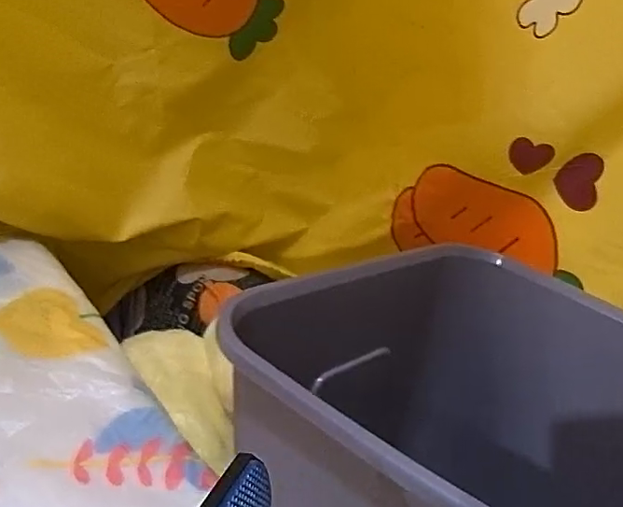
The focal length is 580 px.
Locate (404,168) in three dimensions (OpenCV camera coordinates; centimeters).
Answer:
(8.2, -7.7, 50.5)

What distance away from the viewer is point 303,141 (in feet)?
1.850

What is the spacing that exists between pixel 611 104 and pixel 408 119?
0.609 feet

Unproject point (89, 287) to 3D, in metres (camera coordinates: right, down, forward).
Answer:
(-0.220, 0.027, 0.527)

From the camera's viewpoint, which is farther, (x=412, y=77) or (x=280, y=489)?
(x=412, y=77)

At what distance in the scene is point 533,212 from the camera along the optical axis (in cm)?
45.8

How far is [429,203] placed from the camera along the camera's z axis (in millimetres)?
484

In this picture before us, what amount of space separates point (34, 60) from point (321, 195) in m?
0.321

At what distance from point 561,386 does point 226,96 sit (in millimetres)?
383

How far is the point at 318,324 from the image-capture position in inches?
11.46

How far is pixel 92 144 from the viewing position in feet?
1.475

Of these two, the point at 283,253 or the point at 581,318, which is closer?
the point at 581,318

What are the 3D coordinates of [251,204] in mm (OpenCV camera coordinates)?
(-61, -49, 569)

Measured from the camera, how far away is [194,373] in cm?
40.8

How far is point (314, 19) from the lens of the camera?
51.2 cm

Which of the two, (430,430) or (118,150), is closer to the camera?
(430,430)

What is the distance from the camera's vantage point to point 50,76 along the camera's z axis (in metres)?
0.402

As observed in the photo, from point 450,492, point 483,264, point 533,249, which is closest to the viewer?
point 450,492

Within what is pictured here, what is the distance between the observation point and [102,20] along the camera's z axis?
0.419 metres

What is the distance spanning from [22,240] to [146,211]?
0.410 ft

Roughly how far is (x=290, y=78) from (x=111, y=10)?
19.1 cm

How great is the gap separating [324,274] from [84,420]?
14.8 centimetres

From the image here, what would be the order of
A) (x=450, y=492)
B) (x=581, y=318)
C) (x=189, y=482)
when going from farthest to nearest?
1. (x=581, y=318)
2. (x=189, y=482)
3. (x=450, y=492)
